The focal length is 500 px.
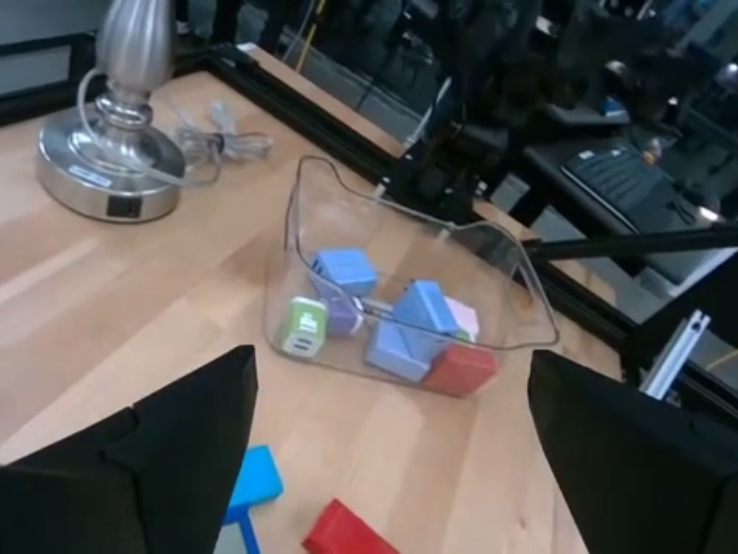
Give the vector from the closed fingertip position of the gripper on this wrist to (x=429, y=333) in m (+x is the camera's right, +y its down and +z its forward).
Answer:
(0.045, 0.027, 0.308)

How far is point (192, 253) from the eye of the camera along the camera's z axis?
45.6cm

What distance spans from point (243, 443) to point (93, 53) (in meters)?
0.625

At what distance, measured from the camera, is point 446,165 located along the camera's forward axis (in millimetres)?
671

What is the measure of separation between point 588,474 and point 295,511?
0.298 metres

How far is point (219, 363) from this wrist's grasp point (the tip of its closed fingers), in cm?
3.7

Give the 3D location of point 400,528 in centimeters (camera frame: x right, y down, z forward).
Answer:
(2.3, 18.7, 36.8)

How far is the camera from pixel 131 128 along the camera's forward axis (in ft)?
1.386

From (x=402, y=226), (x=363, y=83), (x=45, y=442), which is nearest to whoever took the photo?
(x=45, y=442)

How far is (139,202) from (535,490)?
1.452ft

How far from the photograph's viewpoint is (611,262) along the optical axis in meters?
0.878

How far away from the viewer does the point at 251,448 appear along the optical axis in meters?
0.338

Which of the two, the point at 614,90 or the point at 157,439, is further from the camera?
the point at 614,90

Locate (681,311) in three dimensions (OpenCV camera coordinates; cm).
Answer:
(40.0, 4.5, 65.3)

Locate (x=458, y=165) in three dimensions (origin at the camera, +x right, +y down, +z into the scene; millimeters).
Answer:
(118, -147, 664)

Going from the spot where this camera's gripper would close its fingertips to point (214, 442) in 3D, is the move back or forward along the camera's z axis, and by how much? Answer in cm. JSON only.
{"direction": "back", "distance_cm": 2.9}

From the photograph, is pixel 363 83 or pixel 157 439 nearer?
pixel 157 439

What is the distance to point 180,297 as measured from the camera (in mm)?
414

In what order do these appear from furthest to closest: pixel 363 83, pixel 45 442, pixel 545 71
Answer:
pixel 363 83 > pixel 545 71 > pixel 45 442

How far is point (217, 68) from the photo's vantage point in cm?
70.2

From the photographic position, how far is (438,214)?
0.697 metres

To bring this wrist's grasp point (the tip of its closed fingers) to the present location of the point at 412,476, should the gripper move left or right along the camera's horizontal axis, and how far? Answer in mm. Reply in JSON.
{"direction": "right", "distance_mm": 31}

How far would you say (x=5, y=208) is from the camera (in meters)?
0.389

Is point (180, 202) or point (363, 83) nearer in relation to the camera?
point (180, 202)

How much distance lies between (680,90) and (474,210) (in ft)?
1.234

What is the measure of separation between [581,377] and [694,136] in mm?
3827

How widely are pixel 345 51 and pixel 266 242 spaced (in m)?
3.048
